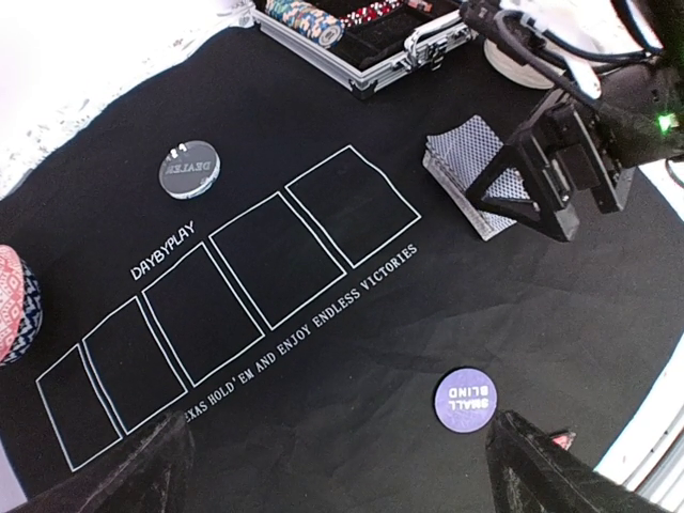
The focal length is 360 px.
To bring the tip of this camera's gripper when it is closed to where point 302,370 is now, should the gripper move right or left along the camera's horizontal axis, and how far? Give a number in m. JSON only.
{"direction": "left", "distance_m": 0.026}

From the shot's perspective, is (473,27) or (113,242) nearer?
(473,27)

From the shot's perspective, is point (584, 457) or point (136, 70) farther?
point (136, 70)

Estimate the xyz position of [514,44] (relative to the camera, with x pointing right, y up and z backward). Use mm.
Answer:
(92, 109, -154)

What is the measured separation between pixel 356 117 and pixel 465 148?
0.355 ft

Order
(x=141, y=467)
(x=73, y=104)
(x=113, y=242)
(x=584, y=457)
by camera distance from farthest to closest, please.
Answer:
(x=73, y=104)
(x=113, y=242)
(x=584, y=457)
(x=141, y=467)

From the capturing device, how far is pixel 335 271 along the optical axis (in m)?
0.275

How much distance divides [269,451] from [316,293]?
0.403 feet

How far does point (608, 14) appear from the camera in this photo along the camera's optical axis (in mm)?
410

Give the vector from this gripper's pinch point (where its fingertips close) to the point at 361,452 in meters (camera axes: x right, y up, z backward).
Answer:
(0.016, -0.088, -0.134)

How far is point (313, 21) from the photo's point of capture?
0.328 metres

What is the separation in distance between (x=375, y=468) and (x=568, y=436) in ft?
0.494

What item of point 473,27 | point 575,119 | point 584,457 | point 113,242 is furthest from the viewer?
point 113,242

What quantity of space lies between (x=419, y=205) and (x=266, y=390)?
0.187 meters

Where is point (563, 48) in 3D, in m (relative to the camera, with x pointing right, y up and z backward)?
(0.115, 0.104, -0.142)

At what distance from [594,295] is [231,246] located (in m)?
0.309

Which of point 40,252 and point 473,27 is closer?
point 473,27

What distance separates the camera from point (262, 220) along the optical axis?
29.4 cm

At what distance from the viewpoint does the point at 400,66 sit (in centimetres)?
31.1

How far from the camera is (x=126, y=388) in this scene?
0.248 m

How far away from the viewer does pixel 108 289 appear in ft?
0.916

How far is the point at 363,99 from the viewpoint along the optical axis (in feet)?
1.102

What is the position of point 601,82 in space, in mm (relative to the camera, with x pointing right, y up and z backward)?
(144, 93, -150)

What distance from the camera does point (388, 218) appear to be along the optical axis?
0.949 feet

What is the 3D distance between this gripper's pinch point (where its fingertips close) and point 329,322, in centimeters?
16.8

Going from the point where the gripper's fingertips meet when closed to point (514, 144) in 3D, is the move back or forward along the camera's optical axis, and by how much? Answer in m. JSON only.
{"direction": "forward", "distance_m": 0.065}

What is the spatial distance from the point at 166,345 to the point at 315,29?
0.330 meters
